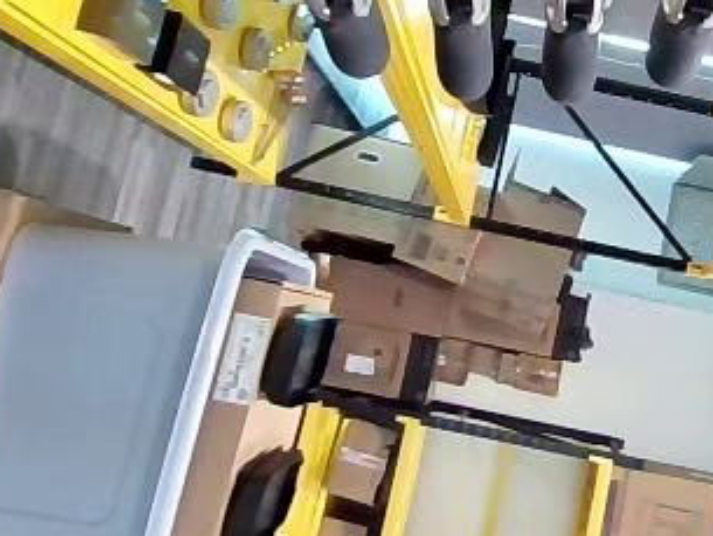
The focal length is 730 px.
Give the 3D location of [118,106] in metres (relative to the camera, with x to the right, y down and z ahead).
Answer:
(-0.457, -0.320, 1.580)

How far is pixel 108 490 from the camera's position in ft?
3.389

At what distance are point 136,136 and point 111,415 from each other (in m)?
0.792

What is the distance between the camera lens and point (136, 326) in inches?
41.57

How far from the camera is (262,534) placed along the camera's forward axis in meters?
1.130

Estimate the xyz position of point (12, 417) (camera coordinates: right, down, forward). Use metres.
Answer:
(-0.433, 0.195, 1.080)

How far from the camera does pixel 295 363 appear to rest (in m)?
1.094

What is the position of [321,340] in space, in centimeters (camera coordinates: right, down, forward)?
(-5.1, 11.8, 120.9)

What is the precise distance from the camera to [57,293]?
109.0 cm

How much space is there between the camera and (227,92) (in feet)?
4.885

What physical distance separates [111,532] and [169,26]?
73.0 centimetres

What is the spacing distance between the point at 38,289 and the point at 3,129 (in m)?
0.357

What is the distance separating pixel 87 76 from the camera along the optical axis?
118.9 centimetres

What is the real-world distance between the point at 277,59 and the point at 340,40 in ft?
5.173

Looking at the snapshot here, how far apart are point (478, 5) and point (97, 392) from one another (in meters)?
1.002

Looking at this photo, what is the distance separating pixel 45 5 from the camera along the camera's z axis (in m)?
1.015

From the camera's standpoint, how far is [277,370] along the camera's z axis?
1.068 m
